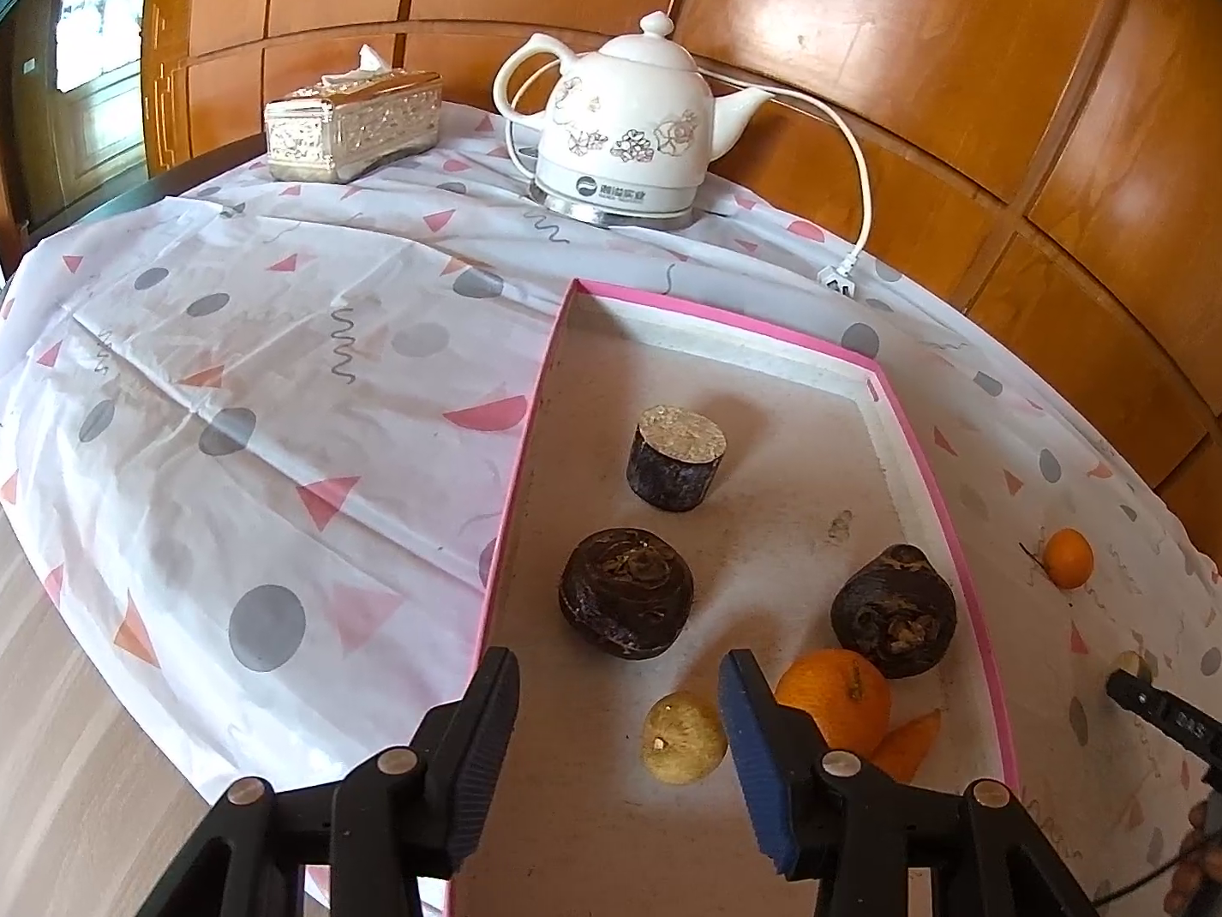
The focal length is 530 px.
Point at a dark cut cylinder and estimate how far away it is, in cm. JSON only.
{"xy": [679, 448], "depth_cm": 18.8}
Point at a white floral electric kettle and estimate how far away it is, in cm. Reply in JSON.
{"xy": [631, 127], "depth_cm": 31.2}
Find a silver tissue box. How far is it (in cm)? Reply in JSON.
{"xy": [337, 127], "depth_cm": 32.3}
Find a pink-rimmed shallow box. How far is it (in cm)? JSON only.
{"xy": [613, 893], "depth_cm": 12.0}
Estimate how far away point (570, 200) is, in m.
0.370
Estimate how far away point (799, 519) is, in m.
0.219
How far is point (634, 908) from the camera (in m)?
0.118
